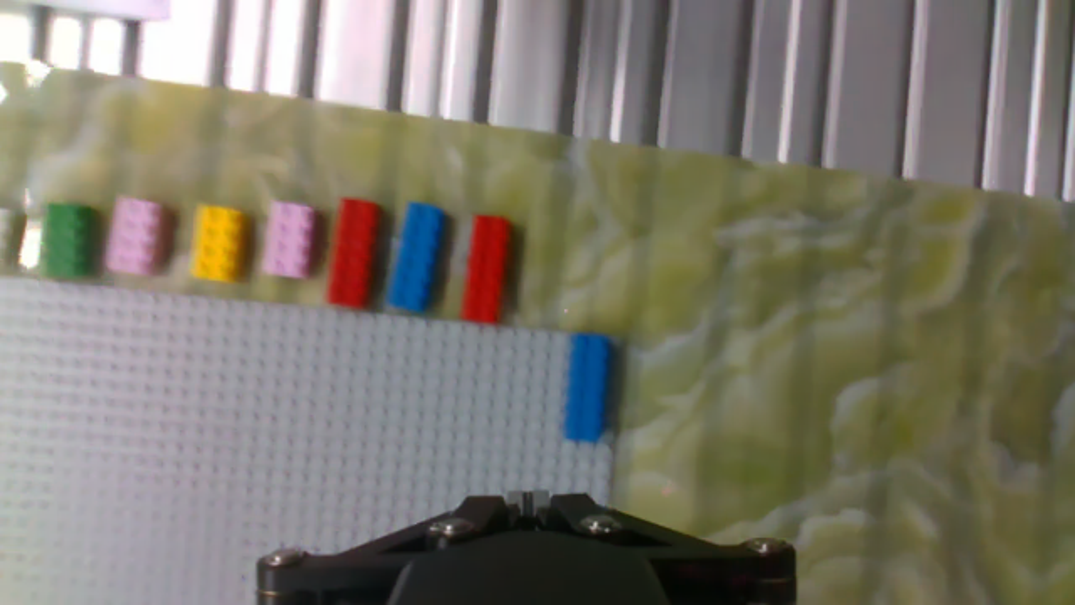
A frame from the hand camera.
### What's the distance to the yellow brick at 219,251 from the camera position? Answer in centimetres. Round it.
About 33 centimetres from the camera.

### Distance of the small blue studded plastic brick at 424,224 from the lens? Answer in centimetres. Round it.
It's 34 centimetres away.

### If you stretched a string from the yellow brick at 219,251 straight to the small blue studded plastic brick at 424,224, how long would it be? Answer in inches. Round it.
Around 3 inches.

